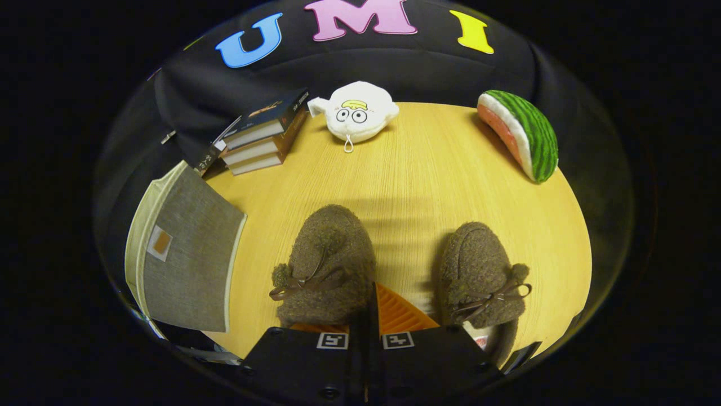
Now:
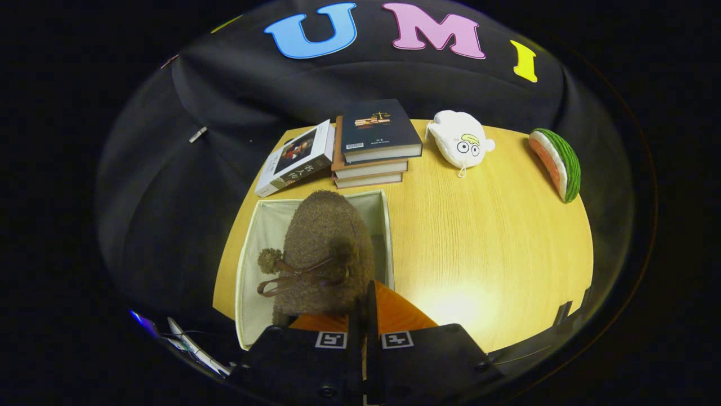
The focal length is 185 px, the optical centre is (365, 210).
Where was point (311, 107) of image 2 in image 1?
[247, 107]
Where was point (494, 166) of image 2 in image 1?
[409, 137]
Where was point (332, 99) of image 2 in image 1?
[265, 98]
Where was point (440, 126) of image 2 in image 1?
[328, 101]
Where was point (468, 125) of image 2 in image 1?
[358, 92]
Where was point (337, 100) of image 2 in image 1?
[269, 98]
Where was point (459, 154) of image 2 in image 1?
[338, 124]
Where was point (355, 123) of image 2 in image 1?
[250, 114]
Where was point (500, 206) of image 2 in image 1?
[393, 183]
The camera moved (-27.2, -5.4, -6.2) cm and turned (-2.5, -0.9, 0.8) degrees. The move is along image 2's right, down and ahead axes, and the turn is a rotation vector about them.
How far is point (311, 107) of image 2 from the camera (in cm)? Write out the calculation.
In image 1: (247, 107)
Lens distortion: too large to triangulate
Estimated depth: about 59.3 cm
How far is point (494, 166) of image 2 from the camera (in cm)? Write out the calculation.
In image 1: (409, 137)
Lens distortion: too large to triangulate
Estimated depth: about 42.2 cm
